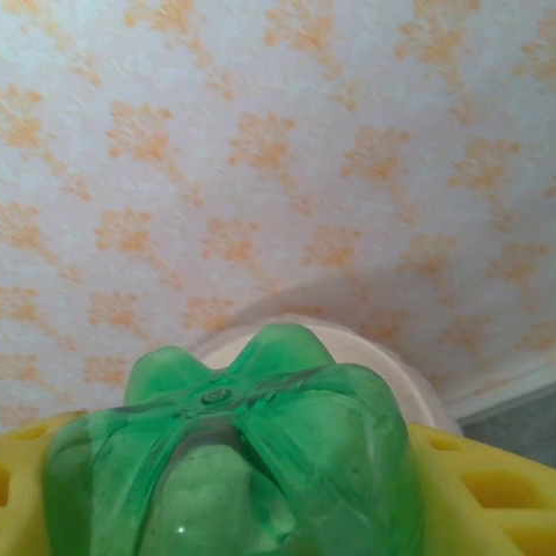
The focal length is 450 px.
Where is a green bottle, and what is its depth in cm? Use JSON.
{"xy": [275, 454], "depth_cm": 6.1}
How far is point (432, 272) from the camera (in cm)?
44.6
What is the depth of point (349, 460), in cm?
6.2
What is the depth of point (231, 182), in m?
0.37
